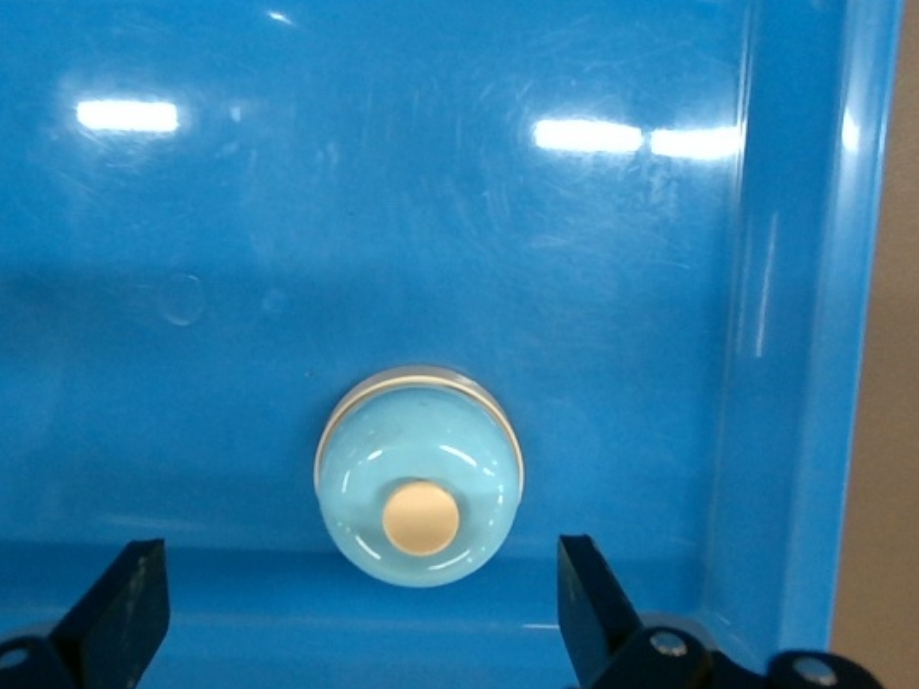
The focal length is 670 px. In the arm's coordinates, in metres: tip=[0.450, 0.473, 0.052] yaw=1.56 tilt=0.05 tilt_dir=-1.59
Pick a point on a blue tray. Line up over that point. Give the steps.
Blue tray: at (208, 160)
Going straight down, the gripper lands at: (367, 524)
Offset right in the image ≈ -0.051 m
Offset up in the image ≈ 0.100 m
Image right, in the arm's axes = (cos(yaw), sin(yaw)) = (cos(1.56), sin(1.56)) = (0.011, 1.000)
Image up, in the arm's axes = (-sin(yaw), cos(yaw)) = (-1.000, 0.011)
Move = offset right * image right + offset up * image up = -0.051 * (0.011, 1.000) + 0.100 * (-1.000, 0.011) = (-0.101, -0.050) m
Target = tip + move = (0.450, 0.473) + (-0.101, -0.050) = (0.349, 0.423) m
Length of the move = sqrt((-0.101)^2 + (-0.050)^2) = 0.113 m
Already lined up (within 0.02 m)? 0.113 >= 0.02, so no
